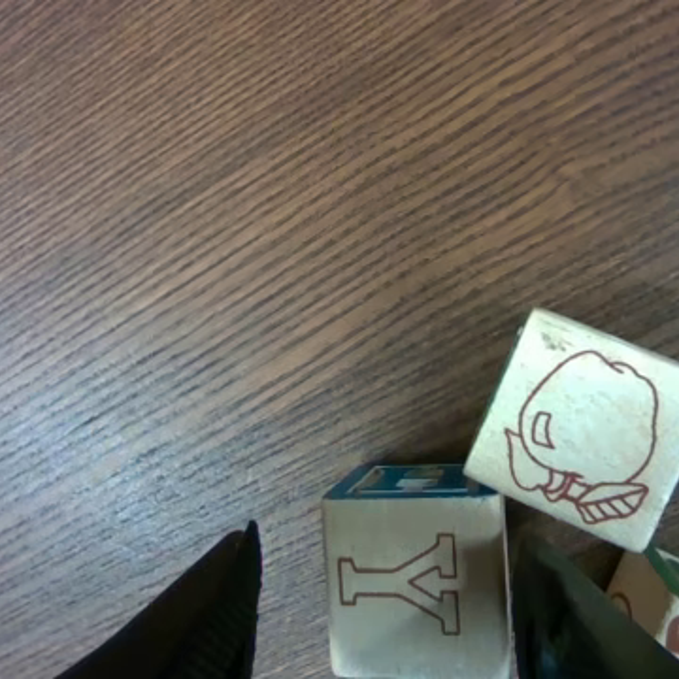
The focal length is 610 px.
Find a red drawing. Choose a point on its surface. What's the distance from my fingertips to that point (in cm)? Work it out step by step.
Where the fingertips would meet: pixel (385, 562), depth ≈ 9.5 cm
Red drawing: pixel (419, 583), depth ≈ 9.8 cm
Forward = object depth − fingertip depth = 9.8 − 9.5 = 0.3 cm
Right of the fingertips ≈ 0.6 cm
Down from the fingertips ≈ 0.5 cm
Straight-line distance = √(forward² + right² + down²) = √(0.3² + 0.6² + 0.5²) = 0.8 cm
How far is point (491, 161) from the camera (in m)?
0.126
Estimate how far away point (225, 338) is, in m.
0.137
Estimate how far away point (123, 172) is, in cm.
14.1
